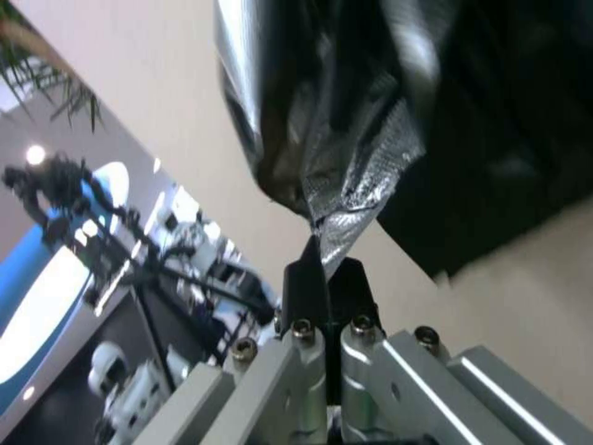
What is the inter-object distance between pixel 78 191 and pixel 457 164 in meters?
1.158

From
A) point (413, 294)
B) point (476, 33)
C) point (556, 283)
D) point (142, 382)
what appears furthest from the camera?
point (142, 382)

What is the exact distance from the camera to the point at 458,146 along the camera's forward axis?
23.0 cm

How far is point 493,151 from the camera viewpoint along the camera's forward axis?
0.220m

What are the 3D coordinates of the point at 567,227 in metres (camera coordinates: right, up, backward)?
(0.269, -0.002, -0.299)

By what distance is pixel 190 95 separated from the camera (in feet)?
1.535

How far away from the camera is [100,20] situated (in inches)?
19.42

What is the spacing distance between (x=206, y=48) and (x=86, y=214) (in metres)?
0.831

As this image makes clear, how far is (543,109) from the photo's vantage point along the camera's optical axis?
7.74 inches

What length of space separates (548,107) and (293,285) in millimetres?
198

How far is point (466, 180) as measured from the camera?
237 mm

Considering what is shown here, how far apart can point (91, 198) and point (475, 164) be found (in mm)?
1172

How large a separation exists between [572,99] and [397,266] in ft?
0.880

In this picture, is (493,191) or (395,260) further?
(395,260)

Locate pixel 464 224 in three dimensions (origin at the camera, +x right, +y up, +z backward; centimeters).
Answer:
(14.0, 0.0, -25.3)

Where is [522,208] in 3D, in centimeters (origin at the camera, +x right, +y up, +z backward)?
(16.7, 0.9, -22.3)

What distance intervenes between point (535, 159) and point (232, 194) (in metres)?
0.446

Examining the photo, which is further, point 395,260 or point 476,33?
point 395,260

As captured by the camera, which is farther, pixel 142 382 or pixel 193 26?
pixel 142 382

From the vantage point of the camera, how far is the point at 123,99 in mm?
578

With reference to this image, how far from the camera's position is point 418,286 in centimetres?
43.3

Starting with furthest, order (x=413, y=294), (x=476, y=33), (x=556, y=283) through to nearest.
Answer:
1. (x=413, y=294)
2. (x=556, y=283)
3. (x=476, y=33)

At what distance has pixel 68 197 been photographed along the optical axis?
3.153ft
